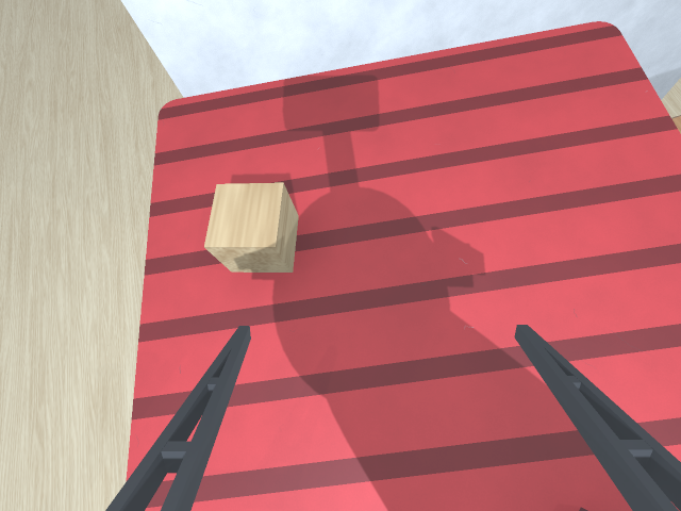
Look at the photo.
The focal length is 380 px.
Question: In this picture, how far from the camera is the point at (79, 135)? Measure in meters. Tell me briefly.
Answer: I'd say 1.637 metres.

Question: In this picture, how far from the camera is the point at (268, 100)? Measure in meters. Tell me briefly.
Answer: I'd say 0.329 metres.

Question: In this picture, how far from the camera is the block located at (252, 228)? Measure in meters. Tell me briefly.
Answer: I'd say 0.232 metres.

Question: In this picture, how far from the camera is the point at (52, 137)? Measure in meters. Tell me briefly.
Answer: I'd say 1.650 metres.

Question: In this picture, how far from the camera is the point at (180, 396)? Measure in meters. Tell me briefly.
Answer: I'd say 0.242 metres.

Question: In this picture, how far from the camera is the point at (253, 136)? Measure in meters. Tell me briefly.
Answer: I'd say 0.316 metres.

Question: Which of the two, the point at (81, 184) or the point at (11, 442), is further from the camera? Tell me briefly.
Answer: The farther one is the point at (81, 184).

Question: Measure how far the point at (268, 100) and the block located at (252, 228) are from each other. Measure in meters. Tell me briefly.
Answer: Just about 0.152 metres.

